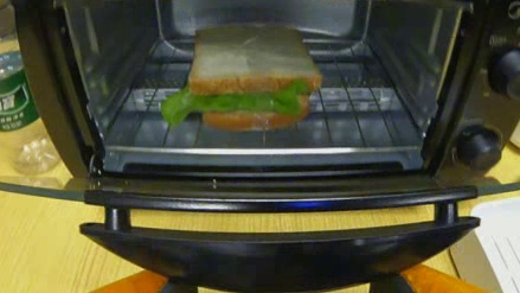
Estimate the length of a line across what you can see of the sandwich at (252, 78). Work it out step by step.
True size ≈ 9.5 cm
Edges: (187, 78), (321, 78)
Apparent size = 321 - 187 = 134 px
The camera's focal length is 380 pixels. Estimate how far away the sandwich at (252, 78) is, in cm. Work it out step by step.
Distance = focal length * true size / apparent size = 380 * 9.5 / 134 = 26.9 cm
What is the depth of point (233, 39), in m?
0.322
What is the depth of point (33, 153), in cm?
27.1
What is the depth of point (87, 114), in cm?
23.1
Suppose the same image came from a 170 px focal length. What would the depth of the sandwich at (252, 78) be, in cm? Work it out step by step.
Distance = focal length * true size / apparent size = 170 * 9.5 / 134 = 12.1 cm
